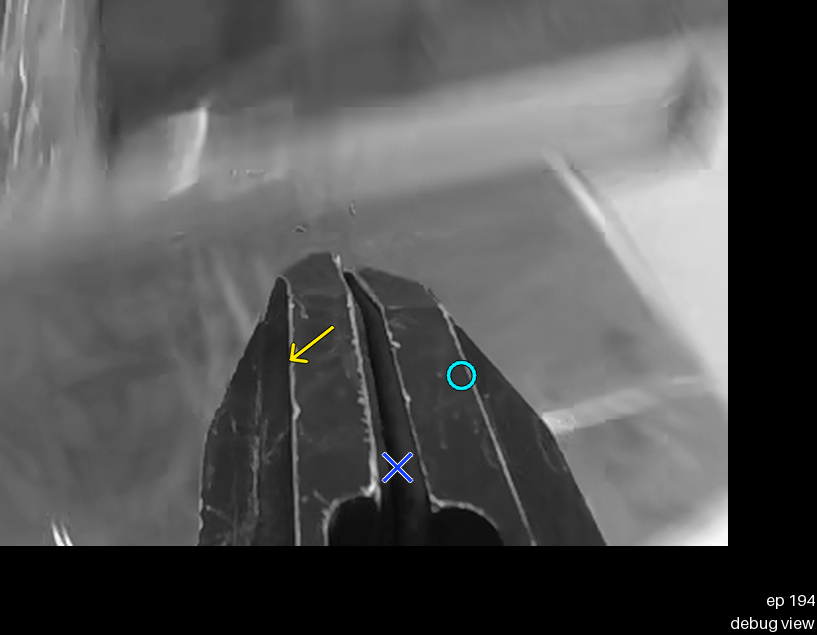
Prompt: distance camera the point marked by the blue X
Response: 6.5 cm

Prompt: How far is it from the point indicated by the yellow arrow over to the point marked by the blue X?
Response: 1.3 cm

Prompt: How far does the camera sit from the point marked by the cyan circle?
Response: 7.2 cm

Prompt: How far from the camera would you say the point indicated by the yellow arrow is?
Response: 7.1 cm

